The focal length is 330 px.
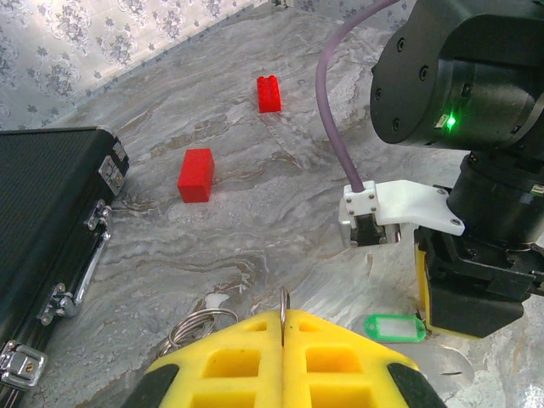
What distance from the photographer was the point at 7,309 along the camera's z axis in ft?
0.795

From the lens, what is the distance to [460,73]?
138mm

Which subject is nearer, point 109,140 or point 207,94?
point 109,140

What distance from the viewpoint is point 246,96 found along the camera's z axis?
0.514 metres

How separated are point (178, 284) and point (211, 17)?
601 mm

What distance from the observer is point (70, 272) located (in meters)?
0.300

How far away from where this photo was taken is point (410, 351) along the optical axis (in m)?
0.265

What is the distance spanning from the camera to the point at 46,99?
1.688ft

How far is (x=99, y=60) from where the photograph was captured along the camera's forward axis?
1.818ft

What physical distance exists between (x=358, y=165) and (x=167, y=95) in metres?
0.327

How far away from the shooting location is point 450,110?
14.4 centimetres

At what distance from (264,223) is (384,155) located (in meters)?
0.174

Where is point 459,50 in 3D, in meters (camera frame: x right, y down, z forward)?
(0.075, -0.063, 0.135)

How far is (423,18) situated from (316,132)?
302 millimetres

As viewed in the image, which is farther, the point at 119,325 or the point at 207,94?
the point at 207,94

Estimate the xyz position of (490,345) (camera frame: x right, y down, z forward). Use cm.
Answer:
(17.1, 11.3, 26.4)

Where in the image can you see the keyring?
[283, 300]

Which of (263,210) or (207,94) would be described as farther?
(207,94)
